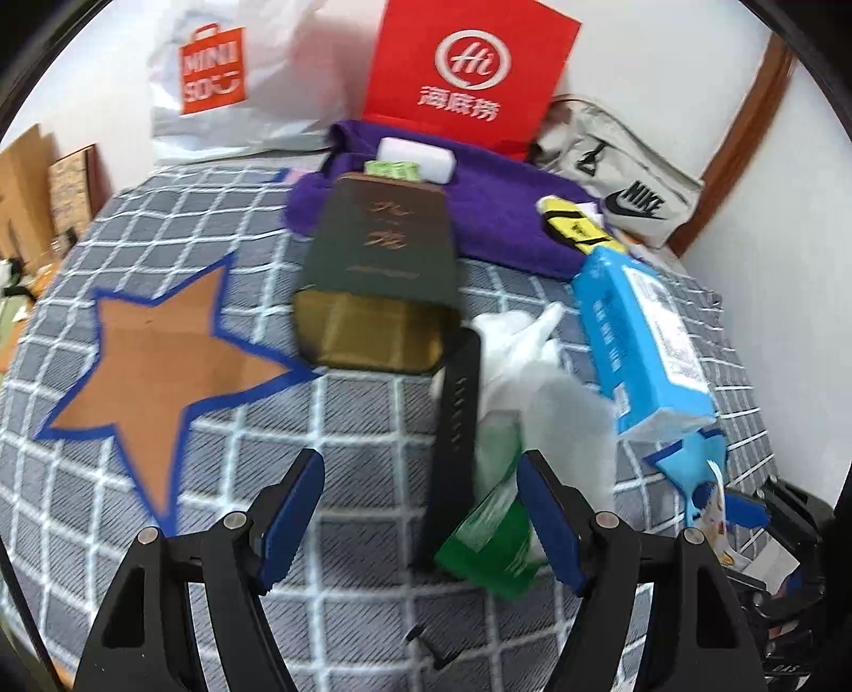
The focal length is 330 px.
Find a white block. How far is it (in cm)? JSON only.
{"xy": [420, 155], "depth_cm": 29.2}
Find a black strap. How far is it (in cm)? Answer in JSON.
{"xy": [456, 426], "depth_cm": 15.7}
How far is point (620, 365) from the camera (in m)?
0.201
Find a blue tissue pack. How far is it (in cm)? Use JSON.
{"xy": [639, 330], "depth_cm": 18.8}
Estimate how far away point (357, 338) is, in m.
0.160
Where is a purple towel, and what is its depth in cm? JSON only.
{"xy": [494, 212], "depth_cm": 31.4}
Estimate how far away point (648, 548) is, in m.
0.060
